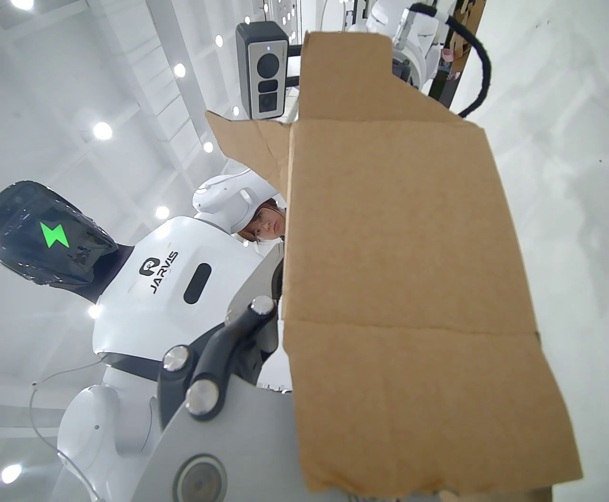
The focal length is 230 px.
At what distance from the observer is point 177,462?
0.155ft

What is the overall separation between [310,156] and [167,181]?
540.3 centimetres

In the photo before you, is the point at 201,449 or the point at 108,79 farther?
the point at 108,79

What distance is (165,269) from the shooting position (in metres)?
0.35

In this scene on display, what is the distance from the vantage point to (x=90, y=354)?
3498 mm

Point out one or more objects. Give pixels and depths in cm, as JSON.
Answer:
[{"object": "carton", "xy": [396, 265], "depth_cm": 6.4}]

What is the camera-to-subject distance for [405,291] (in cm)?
6.1

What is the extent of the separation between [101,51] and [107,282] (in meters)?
5.09

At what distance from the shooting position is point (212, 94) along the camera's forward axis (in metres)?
5.18

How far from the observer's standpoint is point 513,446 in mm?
42

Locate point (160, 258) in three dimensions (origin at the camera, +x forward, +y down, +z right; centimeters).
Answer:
(35.8, 3.2, -21.9)

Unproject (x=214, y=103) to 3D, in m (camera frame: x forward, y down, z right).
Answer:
(5.284, -3.222, -1.975)

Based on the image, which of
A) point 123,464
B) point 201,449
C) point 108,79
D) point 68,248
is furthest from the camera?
point 108,79

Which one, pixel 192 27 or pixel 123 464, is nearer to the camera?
pixel 123 464

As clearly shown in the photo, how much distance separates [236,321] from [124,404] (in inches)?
16.56

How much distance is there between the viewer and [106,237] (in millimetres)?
441

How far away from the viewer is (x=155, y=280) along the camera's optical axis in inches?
13.30

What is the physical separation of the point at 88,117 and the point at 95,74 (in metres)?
0.70
